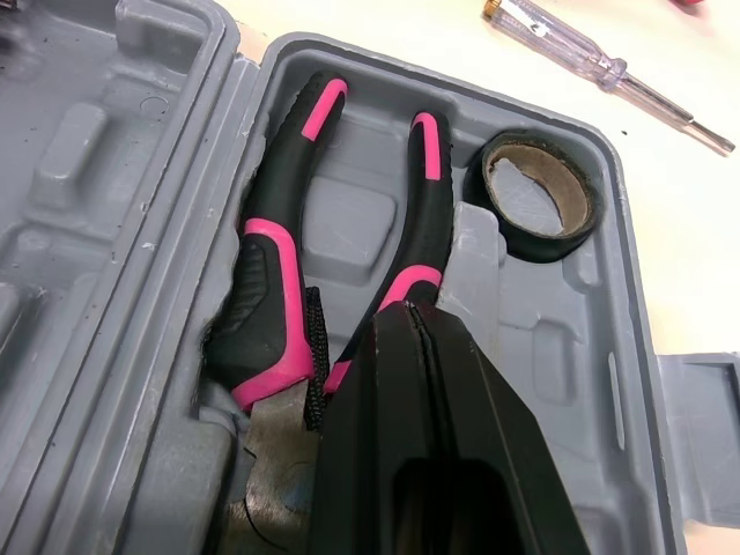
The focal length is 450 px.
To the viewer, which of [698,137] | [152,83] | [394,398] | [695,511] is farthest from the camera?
[698,137]

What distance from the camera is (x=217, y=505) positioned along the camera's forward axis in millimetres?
78

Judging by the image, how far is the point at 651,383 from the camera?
0.106m

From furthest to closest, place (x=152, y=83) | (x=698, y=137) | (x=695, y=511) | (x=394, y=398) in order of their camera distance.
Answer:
(x=698, y=137) > (x=152, y=83) > (x=695, y=511) > (x=394, y=398)

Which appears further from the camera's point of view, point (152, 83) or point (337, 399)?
point (152, 83)

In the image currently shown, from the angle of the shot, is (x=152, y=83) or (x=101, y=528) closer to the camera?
(x=101, y=528)

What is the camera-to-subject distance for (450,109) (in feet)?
0.452

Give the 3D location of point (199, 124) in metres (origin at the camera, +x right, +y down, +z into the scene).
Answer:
(-0.039, -0.036, 0.105)

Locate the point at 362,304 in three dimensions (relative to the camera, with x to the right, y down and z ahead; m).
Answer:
(-0.001, 0.007, 0.118)

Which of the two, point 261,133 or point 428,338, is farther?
point 261,133

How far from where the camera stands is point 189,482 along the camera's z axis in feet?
0.253

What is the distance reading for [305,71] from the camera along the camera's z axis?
0.433 ft

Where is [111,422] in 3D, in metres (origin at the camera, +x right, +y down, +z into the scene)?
(-0.044, 0.025, 0.076)

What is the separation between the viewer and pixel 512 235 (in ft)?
0.420

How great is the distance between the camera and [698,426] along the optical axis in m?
0.104

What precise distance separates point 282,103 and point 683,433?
0.135 metres

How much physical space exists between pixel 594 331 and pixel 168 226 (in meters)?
0.112

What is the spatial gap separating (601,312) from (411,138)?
7.5 cm

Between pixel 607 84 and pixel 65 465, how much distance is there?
234 mm

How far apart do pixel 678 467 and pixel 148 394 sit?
0.379ft

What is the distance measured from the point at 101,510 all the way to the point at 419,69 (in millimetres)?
131

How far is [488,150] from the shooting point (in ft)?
0.445

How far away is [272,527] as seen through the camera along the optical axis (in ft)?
0.258
